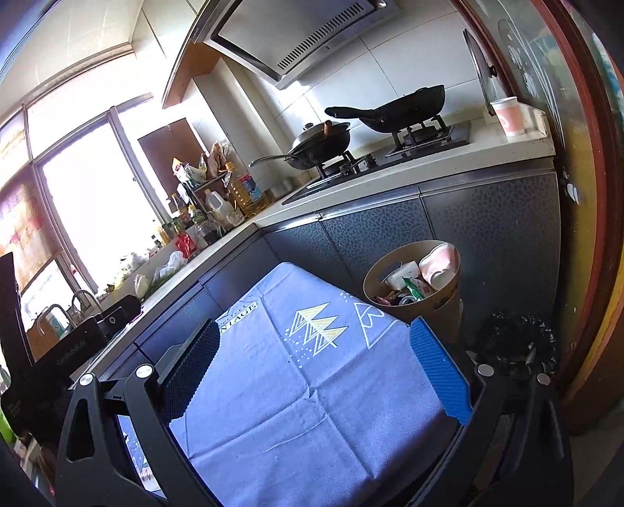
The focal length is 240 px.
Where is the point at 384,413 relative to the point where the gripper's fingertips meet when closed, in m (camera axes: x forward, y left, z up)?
(0.094, -0.080, -0.145)

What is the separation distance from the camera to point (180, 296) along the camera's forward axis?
842 millimetres

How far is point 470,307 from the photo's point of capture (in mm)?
634

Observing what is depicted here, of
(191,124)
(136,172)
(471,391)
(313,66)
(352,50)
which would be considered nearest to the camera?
(471,391)

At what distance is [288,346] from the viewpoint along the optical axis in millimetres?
406

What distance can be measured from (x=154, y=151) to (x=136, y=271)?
2.793 ft

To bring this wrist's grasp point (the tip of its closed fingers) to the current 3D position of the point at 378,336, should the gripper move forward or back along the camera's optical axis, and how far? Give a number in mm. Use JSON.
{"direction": "forward", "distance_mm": 192}

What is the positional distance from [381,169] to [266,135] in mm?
934

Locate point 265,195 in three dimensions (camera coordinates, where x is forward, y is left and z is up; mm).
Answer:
(1346, 281, 347)

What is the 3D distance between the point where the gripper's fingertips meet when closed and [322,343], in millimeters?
268

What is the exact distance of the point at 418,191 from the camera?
1.812 ft

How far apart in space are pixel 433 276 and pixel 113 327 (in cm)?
45.5

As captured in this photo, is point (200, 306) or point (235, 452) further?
point (200, 306)

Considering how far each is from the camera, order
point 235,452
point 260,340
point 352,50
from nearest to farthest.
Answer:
point 235,452, point 260,340, point 352,50

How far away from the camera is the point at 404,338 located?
295mm

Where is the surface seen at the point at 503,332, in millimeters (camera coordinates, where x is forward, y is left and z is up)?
(561, -606, -249)

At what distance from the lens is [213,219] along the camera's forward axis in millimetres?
1312

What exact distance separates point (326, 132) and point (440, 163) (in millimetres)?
446

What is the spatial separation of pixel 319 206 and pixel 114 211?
1.374 metres

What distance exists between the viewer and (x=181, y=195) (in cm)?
131.2

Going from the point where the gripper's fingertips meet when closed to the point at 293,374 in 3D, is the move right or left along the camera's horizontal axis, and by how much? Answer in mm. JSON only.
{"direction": "left", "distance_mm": 35}

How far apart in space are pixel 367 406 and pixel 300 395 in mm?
106

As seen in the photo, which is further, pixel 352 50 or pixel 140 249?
pixel 140 249

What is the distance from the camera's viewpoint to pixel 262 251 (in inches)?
43.82

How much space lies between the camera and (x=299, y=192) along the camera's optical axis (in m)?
1.035

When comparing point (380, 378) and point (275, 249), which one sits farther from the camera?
point (275, 249)

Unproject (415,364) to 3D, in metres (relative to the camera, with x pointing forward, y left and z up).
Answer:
(0.256, -0.125, -0.134)
